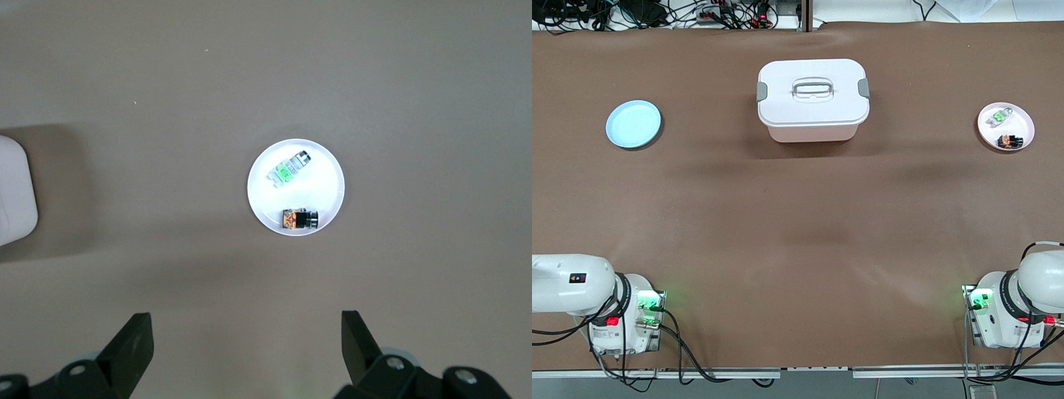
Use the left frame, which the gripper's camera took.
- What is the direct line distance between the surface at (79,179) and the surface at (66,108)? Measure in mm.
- 139 mm
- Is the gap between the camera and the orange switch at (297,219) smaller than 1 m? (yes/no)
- yes
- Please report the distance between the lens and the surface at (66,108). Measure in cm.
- 60.7 cm
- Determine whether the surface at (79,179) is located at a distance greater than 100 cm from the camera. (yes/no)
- no
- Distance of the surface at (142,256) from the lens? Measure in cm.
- 64.1 cm
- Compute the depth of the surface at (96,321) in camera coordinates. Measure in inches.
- 25.8 in
